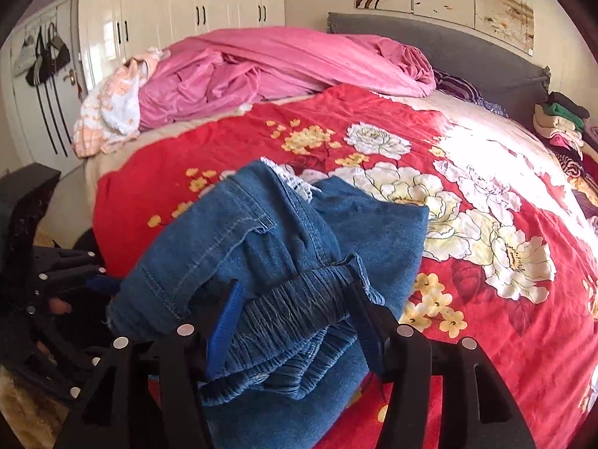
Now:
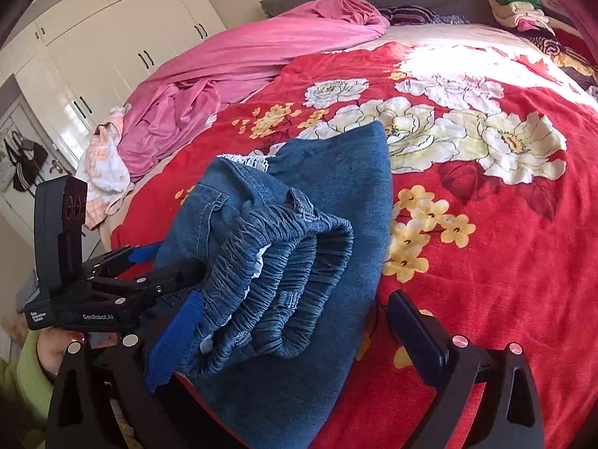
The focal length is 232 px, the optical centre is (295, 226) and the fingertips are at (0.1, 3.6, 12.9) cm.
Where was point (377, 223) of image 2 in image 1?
[397, 301]
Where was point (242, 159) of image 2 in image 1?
[284, 176]
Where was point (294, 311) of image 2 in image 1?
[312, 360]
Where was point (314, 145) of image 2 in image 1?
[365, 202]
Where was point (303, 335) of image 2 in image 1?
[312, 380]
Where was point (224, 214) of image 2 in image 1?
[270, 247]
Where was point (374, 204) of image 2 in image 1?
[401, 283]
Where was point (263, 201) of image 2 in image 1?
[314, 247]
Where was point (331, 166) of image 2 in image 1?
[376, 234]
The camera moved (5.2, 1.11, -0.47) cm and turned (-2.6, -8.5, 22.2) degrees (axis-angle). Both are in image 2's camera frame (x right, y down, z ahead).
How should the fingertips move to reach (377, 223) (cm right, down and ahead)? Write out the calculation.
Same point in image 1: (397, 301)
Lens distortion: too large to triangulate
Depth ≈ 13.5 cm
Right of the camera ≈ 5.0 cm
Down from the camera ≈ -0.2 cm
Offset = (right, down, depth) − fingertips = (5.0, -0.2, 13.5) − (0.1, 3.6, 12.9) = (4.9, -3.8, 0.6) cm
Between the fingers? no
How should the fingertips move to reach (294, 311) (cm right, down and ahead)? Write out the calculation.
Same point in image 1: (312, 360)
Lens distortion: too large to triangulate
Depth ≈ 12.0 cm
Right of the camera ≈ 0.0 cm
Down from the camera ≈ 4.6 cm
Offset = (right, down, depth) − fingertips = (0.0, 4.6, 12.0) − (0.1, 3.6, 12.9) = (-0.1, 1.0, -0.9) cm
Between the fingers? yes
